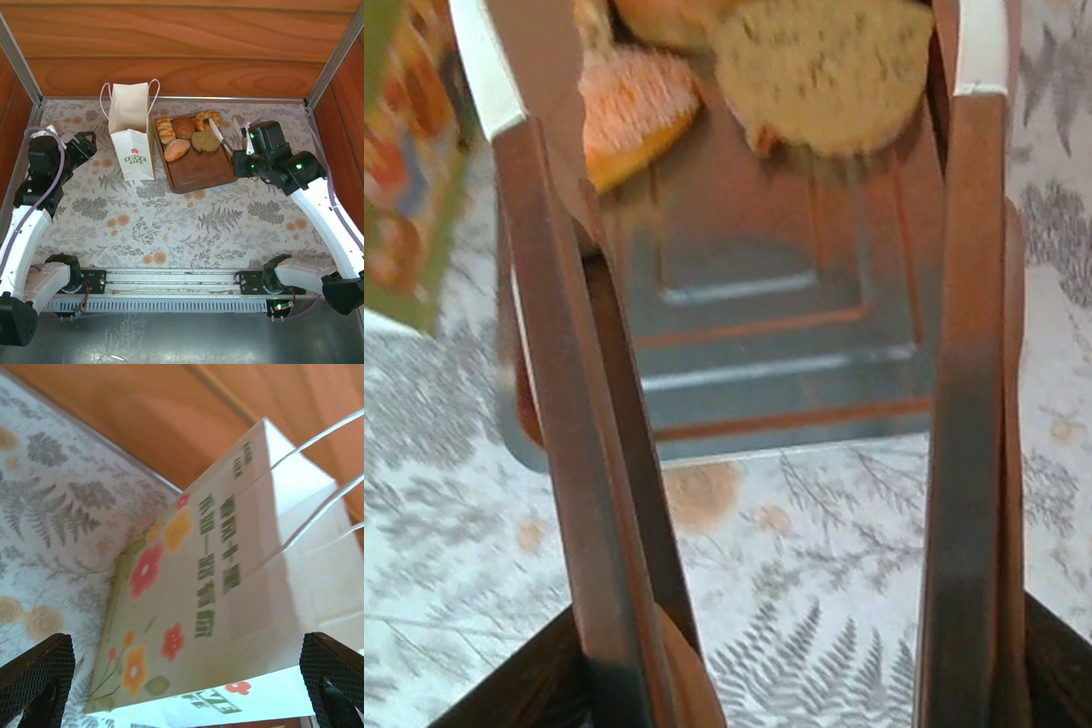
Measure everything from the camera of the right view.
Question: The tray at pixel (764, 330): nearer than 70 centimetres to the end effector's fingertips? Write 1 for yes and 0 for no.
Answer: 1

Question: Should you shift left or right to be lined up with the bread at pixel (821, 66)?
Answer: right

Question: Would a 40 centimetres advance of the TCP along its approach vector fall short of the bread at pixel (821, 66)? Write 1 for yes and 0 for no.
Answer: 0

